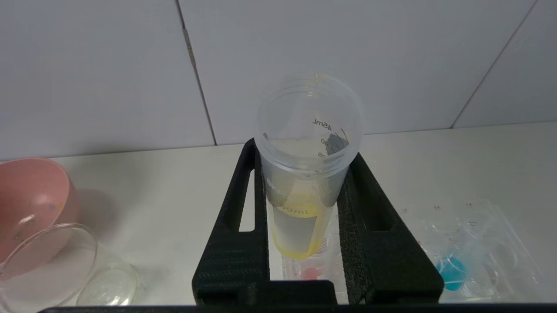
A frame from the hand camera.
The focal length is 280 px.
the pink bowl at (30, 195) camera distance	37 centimeters
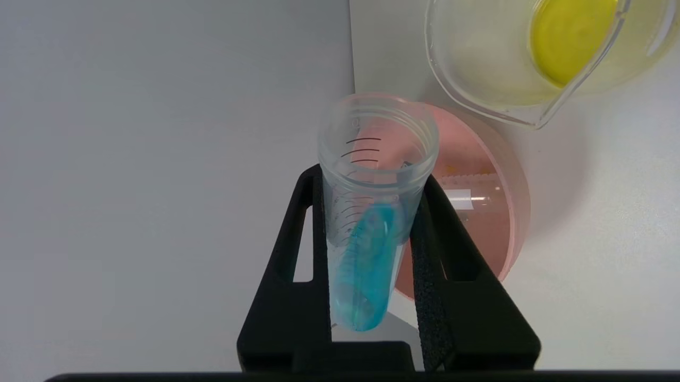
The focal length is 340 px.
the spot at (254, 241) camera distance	32 centimeters
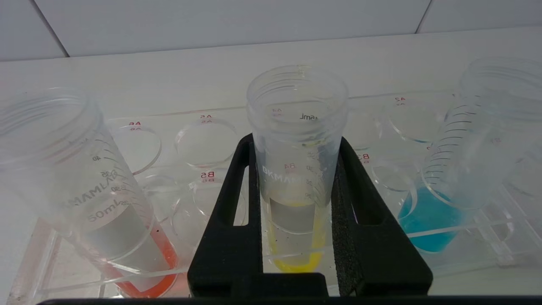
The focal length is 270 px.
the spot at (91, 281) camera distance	17 centimeters
